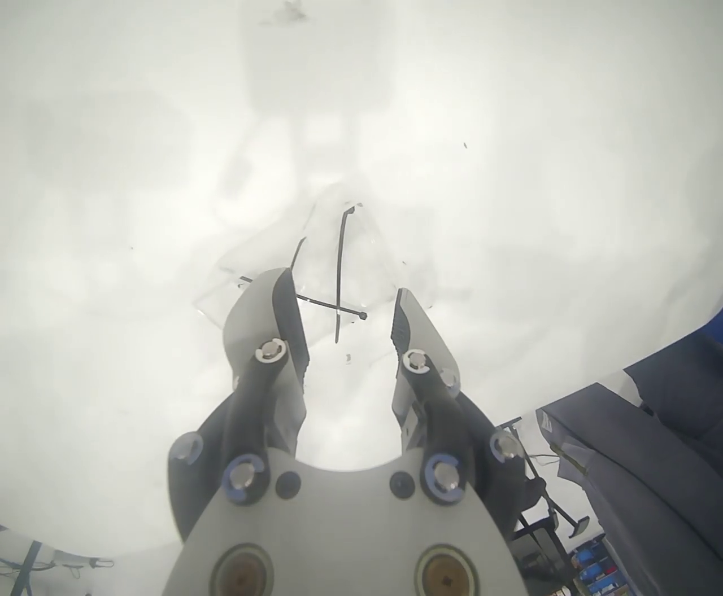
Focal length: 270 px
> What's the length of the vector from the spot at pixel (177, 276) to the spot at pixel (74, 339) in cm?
8.8 centimeters
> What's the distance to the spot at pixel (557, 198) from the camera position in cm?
18.8 centimeters
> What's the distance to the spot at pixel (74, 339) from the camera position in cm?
16.8 centimeters
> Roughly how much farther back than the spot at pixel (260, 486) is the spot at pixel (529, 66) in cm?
8.4 centimeters
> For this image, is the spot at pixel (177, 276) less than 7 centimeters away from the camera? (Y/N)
N
